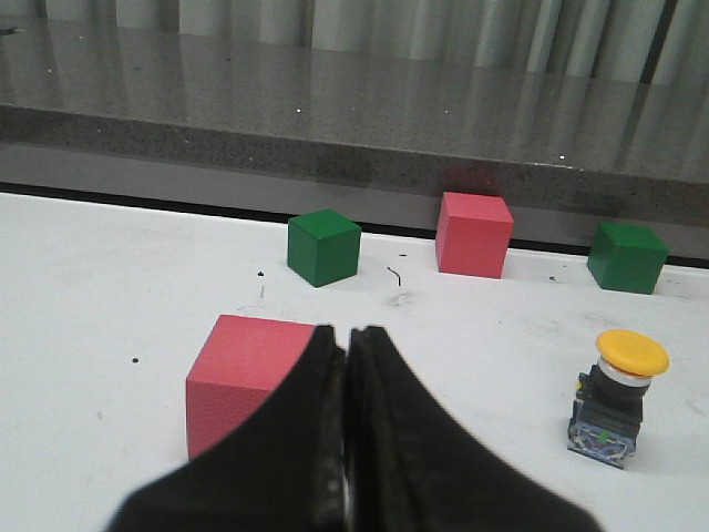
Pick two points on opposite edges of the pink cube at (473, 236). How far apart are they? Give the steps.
Physical size: about 7.8 cm
Edges: (469, 274), (479, 195)
Apparent size = sqrt((479 - 469)^2 + (274 - 195)^2) = 80 px
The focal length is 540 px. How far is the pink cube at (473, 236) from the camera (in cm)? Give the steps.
Depth = focal length * physical size / apparent size = 540 * 7.8 / 80 = 52.6 cm
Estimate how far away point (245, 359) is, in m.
0.29
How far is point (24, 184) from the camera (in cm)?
59.7
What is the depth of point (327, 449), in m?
0.07
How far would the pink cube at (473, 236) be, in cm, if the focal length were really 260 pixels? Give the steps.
Depth = focal length * physical size / apparent size = 260 * 7.8 / 80 = 25.4 cm
